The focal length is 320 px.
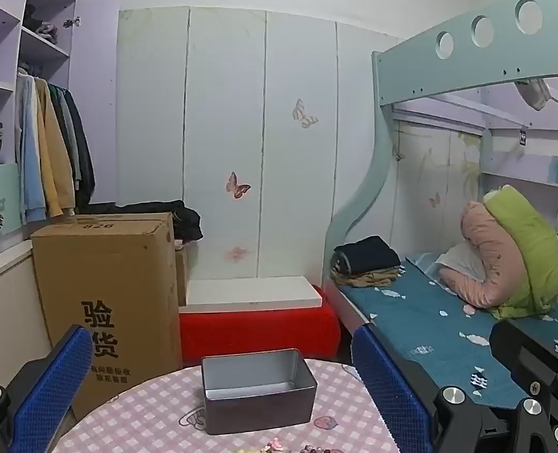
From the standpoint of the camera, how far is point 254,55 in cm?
152.3

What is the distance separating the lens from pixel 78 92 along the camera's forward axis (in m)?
1.273

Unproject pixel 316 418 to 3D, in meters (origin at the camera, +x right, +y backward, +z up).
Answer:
(0.063, -0.398, -0.267)

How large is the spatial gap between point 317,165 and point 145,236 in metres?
1.087

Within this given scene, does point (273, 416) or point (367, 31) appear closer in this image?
point (273, 416)

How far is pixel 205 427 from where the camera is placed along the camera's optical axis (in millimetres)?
365

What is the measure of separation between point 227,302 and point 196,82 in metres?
1.098

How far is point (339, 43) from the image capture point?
1596mm

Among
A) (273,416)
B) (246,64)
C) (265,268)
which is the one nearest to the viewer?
(273,416)

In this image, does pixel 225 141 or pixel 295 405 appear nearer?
pixel 295 405

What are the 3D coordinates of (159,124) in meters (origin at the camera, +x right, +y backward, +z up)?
(-0.584, -1.493, 0.521)

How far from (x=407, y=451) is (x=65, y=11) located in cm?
194.8

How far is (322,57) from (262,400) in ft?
5.564

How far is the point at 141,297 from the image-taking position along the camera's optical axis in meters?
0.921

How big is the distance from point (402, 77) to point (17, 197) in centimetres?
174.6

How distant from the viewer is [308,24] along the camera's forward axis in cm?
154.1

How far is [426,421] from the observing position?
0.065m

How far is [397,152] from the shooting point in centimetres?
178.4

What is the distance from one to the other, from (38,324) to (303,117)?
153.5 cm

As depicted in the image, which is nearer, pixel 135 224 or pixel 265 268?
pixel 135 224

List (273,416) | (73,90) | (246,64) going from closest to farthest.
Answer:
(273,416), (73,90), (246,64)

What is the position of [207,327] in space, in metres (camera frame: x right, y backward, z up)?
(-0.312, -1.371, -0.449)

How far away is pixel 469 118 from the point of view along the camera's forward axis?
181.1 cm
